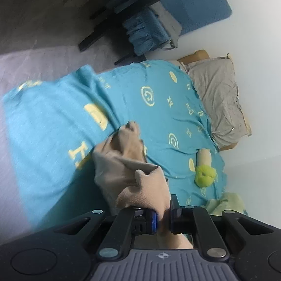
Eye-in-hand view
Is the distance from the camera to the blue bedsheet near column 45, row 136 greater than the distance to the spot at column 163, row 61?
Nope
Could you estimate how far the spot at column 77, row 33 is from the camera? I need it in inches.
Maybe 38.7 inches.
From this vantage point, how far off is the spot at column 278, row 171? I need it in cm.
Estimated at 121.0 centimeters.
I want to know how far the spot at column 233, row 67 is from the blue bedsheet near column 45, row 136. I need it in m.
1.325 meters or so.
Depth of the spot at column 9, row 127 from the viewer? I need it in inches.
About 9.3 inches from the camera.
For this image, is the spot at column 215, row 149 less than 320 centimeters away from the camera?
Yep
